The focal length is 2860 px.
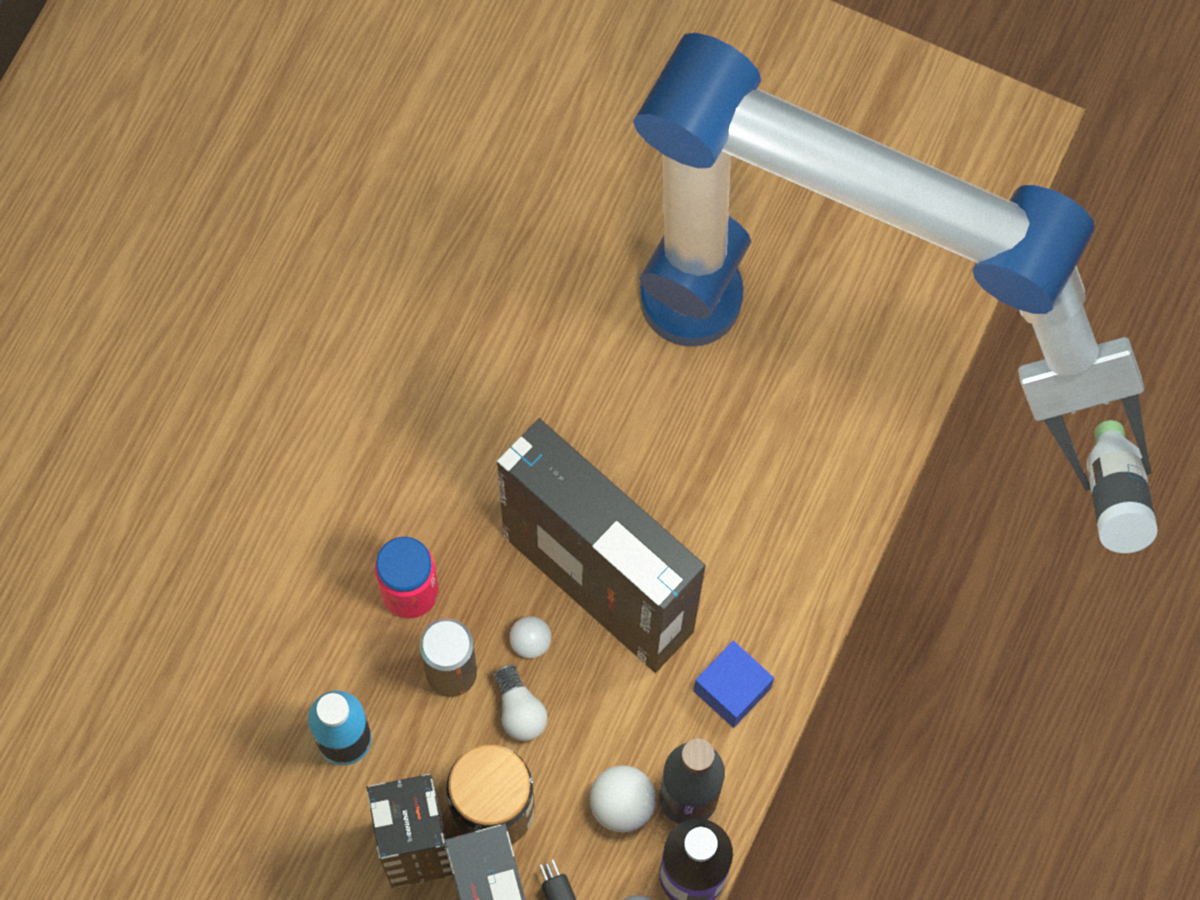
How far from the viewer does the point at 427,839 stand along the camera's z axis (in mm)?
2698

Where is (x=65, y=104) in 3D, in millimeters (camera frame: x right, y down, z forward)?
(-584, -378, 3124)

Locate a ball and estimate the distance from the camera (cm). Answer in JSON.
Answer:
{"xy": [530, 637], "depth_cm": 291.3}

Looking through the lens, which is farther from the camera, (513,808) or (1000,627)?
(1000,627)

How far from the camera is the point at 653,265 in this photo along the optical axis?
114.96 inches

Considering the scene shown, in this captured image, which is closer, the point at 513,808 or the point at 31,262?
the point at 513,808

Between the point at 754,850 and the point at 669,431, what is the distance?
79.4 cm

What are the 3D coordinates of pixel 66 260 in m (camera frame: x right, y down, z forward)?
(-0.573, -0.204, 3.072)

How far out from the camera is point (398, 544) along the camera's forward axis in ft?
9.381

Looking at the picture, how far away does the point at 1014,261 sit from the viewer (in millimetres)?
2645

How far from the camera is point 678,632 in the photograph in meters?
2.865

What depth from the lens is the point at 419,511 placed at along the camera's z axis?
299.4 centimetres

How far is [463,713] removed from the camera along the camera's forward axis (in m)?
2.932

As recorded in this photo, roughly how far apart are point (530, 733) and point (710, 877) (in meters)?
0.264

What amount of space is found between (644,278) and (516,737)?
19.18 inches

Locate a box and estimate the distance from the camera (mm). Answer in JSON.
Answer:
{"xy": [599, 545], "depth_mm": 2696}

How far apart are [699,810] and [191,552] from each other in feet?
1.976

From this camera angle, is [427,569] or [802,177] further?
[427,569]

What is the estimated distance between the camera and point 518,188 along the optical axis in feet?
10.172
